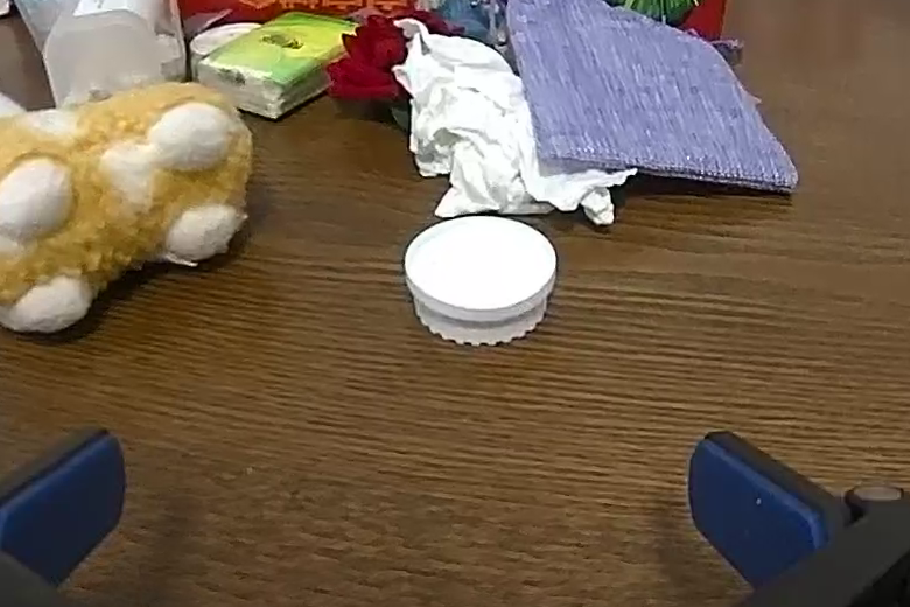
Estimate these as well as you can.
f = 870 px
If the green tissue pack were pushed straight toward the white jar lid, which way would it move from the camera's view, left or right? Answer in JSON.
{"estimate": "right"}

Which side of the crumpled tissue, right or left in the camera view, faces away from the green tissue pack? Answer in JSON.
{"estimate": "right"}

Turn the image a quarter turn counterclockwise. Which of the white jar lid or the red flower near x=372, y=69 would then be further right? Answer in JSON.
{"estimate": "the white jar lid"}

